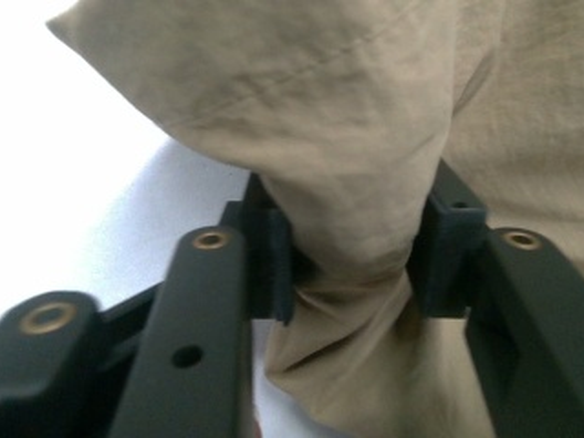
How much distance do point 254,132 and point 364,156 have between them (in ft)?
0.070

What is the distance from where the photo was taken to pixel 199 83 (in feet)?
0.238

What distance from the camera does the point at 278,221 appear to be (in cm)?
8.7

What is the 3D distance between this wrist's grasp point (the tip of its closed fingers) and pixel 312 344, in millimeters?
39

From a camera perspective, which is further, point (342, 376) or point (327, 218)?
point (342, 376)

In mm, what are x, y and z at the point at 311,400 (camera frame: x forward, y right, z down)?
(125, 6, 57)

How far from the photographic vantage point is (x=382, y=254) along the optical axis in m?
0.089

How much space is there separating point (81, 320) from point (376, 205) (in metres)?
0.056

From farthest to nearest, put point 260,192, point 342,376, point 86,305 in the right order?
1. point 342,376
2. point 260,192
3. point 86,305

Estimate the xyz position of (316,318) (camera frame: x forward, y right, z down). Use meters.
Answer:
(0.107, 0.007, 0.027)

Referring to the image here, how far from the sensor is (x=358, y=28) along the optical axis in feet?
0.209

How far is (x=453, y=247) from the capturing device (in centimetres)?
8.4

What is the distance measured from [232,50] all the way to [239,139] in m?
0.016

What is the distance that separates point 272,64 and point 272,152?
0.62 inches

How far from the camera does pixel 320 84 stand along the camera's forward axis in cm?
6.9

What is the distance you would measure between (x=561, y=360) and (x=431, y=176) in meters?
0.045

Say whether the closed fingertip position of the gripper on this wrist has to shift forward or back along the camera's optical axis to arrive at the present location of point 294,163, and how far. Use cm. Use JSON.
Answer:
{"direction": "back", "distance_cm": 3.2}

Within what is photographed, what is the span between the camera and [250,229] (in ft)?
0.289

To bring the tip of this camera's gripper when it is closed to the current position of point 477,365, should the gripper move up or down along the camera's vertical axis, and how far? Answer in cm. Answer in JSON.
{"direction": "down", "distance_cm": 3.6}

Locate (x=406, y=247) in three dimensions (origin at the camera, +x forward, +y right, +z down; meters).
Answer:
(0.092, 0.027, 0.007)

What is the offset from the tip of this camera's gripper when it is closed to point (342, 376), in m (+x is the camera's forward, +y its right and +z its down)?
(0.015, 0.004, 0.053)

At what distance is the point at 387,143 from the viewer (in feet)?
0.244

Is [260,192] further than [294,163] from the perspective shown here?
Yes

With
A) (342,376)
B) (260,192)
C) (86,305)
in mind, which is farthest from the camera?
(342,376)

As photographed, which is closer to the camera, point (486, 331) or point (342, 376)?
point (486, 331)

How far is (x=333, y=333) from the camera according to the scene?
10.6cm
